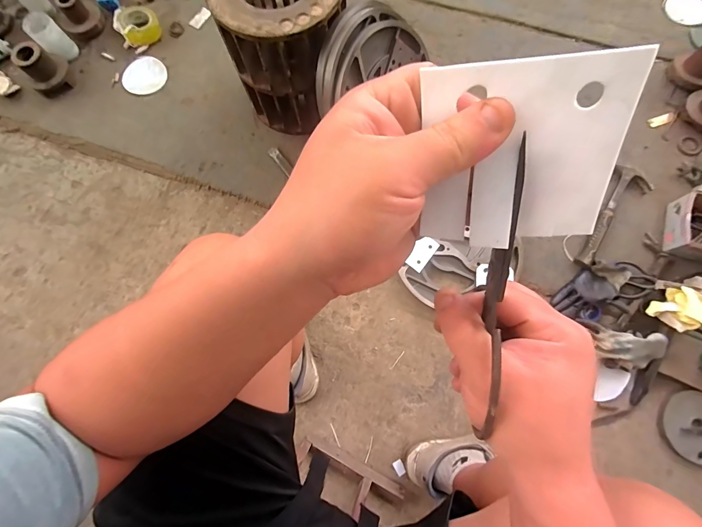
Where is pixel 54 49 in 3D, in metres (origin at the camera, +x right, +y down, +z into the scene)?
(-0.876, -0.631, 1.011)

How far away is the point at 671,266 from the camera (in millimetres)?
916

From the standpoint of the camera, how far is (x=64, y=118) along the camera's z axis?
3.357ft

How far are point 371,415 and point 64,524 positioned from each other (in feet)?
2.270

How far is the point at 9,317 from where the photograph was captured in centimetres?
91.2

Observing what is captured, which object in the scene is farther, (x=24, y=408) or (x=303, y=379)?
(x=303, y=379)

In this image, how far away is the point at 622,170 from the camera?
99.7cm

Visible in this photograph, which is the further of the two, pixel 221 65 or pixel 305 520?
pixel 221 65

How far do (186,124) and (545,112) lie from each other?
1.113 metres

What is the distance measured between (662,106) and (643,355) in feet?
2.644

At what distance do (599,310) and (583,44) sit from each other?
85.5cm

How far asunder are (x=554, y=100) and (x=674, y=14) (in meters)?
1.597

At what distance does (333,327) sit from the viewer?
0.882 metres

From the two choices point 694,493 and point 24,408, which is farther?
point 694,493

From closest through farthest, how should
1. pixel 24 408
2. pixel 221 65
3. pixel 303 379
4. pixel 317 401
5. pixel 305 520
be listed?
pixel 24 408 → pixel 305 520 → pixel 303 379 → pixel 317 401 → pixel 221 65

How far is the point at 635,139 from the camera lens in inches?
41.84

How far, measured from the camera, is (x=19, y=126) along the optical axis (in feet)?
3.400

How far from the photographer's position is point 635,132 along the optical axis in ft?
3.495

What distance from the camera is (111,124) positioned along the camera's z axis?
1.031 meters

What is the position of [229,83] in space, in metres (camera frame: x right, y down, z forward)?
(-0.378, -0.558, 1.061)

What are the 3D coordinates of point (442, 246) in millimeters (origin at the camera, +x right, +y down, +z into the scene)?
(240, -44, 893)

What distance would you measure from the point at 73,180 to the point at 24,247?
22.5cm

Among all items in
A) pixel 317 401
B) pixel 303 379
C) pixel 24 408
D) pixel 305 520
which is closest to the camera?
pixel 24 408
